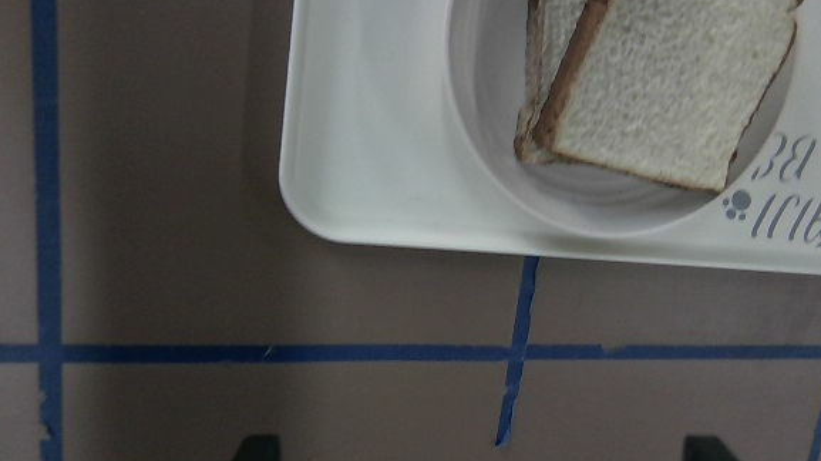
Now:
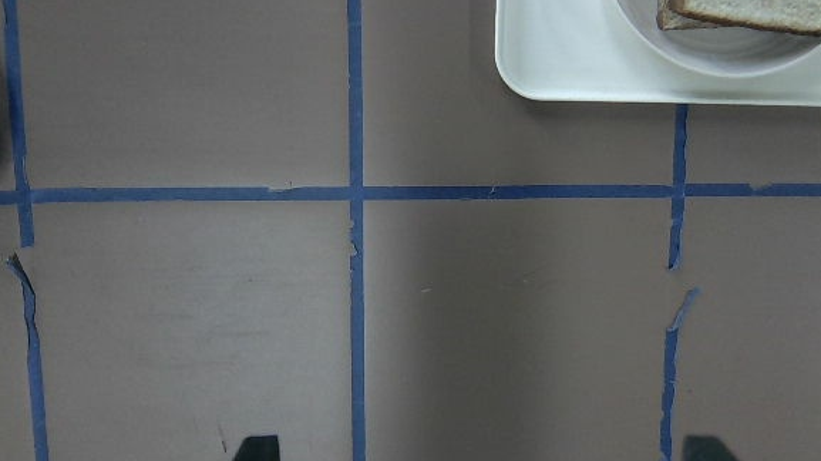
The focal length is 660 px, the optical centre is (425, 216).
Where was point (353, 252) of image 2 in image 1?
[46, 436]
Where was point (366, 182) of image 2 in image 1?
[67, 339]
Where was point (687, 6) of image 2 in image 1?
[558, 145]
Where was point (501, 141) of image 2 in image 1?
[284, 289]
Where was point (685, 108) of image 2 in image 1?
[536, 258]
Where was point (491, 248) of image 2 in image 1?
[259, 429]
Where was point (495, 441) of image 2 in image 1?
out of view
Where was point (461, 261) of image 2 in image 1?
[214, 445]
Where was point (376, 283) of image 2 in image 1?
out of view
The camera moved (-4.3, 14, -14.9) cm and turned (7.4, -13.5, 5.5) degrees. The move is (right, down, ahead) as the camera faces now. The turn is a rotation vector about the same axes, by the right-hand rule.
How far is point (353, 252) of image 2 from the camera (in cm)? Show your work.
In image 1: (46, 436)
Lens distortion: small
With the camera's turn undone = (46, 436) rotated by (-7.4, 13.5, -5.5) degrees = (242, 536)
Disparity in y = 536 - 252 = 284 px
Pixels from centre = 536 - 216 = 320 px
Depth = (focal length * move down - pixels from centre * move ahead) / disparity = (660 * 14 - 320 * (-14.9)) / 284 = (9240 - (-4768)) / 284 = 14008 / 284 = 49.3 cm
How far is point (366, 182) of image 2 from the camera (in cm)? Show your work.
In image 1: (67, 339)
Lens distortion: small
With the camera's turn undone = (67, 339) rotated by (-7.4, 13.5, -5.5) degrees = (256, 440)
Disparity in y = 440 - 182 = 258 px
Pixels from centre = 440 - 216 = 224 px
Depth = (focal length * move down - pixels from centre * move ahead) / disparity = (660 * 14 - 224 * (-14.9)) / 258 = (9240 - (-3337.6)) / 258 = 12577.6 / 258 = 48.8 cm
